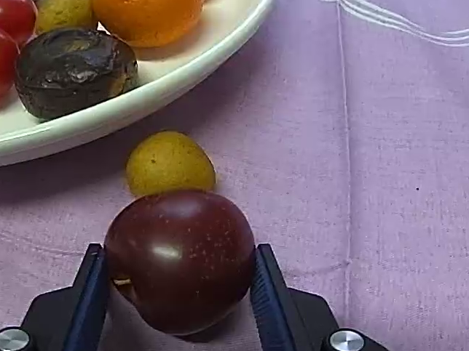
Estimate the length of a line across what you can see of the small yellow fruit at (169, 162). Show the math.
Physical span: about 2.6 cm
Endpoints: (126, 166), (209, 159)
Apparent span = sqrt((209 - 126)^2 + (166 - 159)^2) = 83 px
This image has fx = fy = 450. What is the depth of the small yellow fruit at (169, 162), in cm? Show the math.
Distance = focal length * physical span / apparent span = 450 * 2.6 / 83 = 14.1 cm
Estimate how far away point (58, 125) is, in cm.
12.1
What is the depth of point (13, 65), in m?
0.160
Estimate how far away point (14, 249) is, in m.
0.138
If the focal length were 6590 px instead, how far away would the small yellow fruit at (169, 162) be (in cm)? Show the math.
Distance = focal length * physical span / apparent span = 6590 * 2.6 / 83 = 206.4 cm
